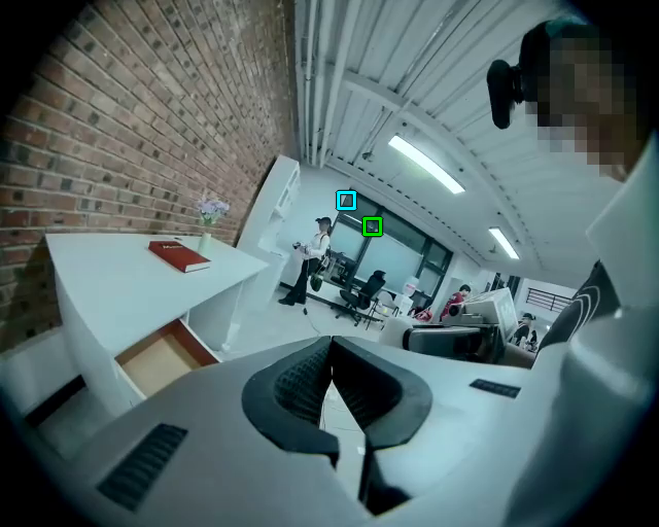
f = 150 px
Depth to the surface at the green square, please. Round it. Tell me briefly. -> About 373cm.
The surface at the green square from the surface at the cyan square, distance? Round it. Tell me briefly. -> Around 91cm.
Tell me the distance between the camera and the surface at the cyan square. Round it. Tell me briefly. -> Somewhere near 358cm.
